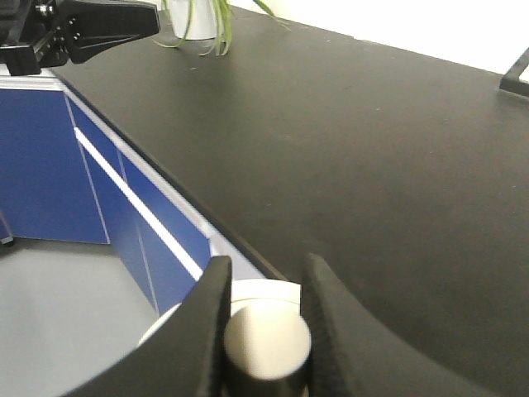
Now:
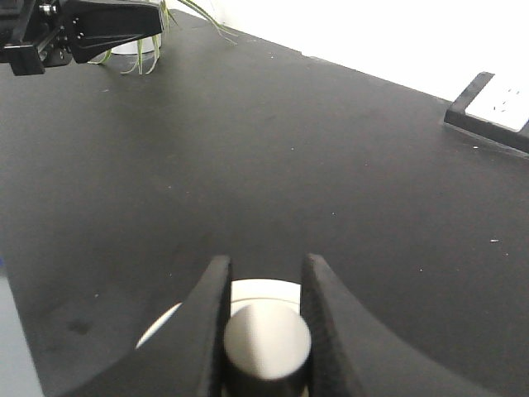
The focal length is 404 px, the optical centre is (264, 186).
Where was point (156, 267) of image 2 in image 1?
[306, 188]
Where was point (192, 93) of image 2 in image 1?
[270, 70]
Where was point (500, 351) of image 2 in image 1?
out of view
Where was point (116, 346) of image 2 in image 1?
[301, 233]
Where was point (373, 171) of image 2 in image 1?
[452, 124]
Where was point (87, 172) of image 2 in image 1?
[213, 128]
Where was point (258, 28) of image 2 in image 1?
[307, 17]
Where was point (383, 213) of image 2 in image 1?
[471, 152]
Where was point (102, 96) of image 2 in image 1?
[193, 73]
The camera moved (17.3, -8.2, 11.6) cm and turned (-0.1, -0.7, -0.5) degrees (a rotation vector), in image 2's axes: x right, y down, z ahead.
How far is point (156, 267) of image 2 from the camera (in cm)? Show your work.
Same point in image 1: (306, 188)
Lens distortion: small
With the camera's turn undone = (306, 188) rotated by (0.1, 0.7, 0.5) degrees = (311, 188)
Shift in x = 311 - 156 = 155 px
Pixels from centre = 311 - 264 = 47 px
Depth = (focal length * move right - pixels from centre * move ahead) / shift = (404 * 17.3 - 47 * 11.6) / 155 = (6989.2 - 545.2) / 155 = 6444 / 155 = 41.6 cm
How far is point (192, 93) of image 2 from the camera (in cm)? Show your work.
Same point in image 1: (270, 70)
Lens distortion: small
With the camera's turn undone = (270, 70) rotated by (0.1, 0.7, 0.5) degrees = (276, 69)
Shift in x = 276 - 192 = 84 px
Pixels from centre = 276 - 264 = 12 px
Depth = (focal length * move right - pixels from centre * move ahead) / shift = (404 * 17.3 - 12 * 11.6) / 84 = (6989.2 - 139.2) / 84 = 6850 / 84 = 81.5 cm
